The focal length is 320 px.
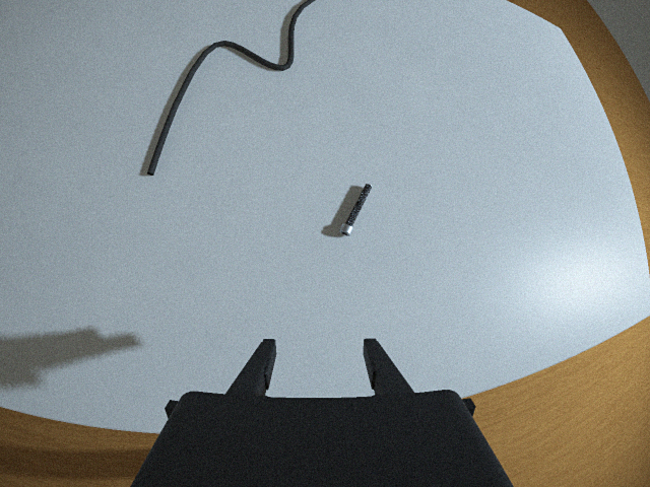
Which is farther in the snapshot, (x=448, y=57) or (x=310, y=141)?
(x=448, y=57)

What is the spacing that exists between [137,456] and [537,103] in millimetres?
1316

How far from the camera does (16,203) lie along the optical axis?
186mm

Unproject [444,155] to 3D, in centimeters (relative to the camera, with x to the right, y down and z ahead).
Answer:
(11.0, -8.1, 27.3)

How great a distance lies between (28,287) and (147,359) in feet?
0.407

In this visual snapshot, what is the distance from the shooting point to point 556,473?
3.275ft

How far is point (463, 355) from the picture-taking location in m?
0.235

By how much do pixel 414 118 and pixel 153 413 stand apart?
1.078 ft

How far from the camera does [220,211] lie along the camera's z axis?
0.223 metres

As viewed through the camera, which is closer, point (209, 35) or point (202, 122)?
point (202, 122)

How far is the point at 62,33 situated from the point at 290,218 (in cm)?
36.4

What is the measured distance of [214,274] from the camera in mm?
213

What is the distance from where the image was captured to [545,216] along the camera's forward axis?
28.7 centimetres

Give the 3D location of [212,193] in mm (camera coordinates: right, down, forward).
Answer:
(-83, -37, 224)

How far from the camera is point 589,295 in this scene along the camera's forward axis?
0.281 metres

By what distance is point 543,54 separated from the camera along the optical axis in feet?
1.226
